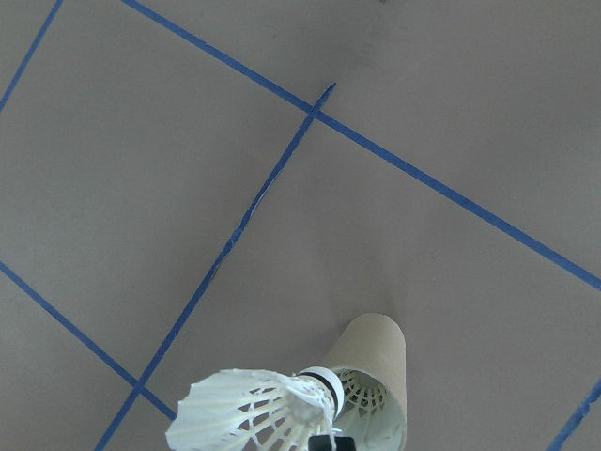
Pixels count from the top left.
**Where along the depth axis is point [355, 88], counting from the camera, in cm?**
49.9 cm

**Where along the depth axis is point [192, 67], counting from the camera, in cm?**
54.9 cm

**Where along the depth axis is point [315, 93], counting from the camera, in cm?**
51.0 cm

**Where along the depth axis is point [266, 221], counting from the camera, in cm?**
51.5 cm

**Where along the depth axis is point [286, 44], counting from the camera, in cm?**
52.2 cm

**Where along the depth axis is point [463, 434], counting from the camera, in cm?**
45.2 cm

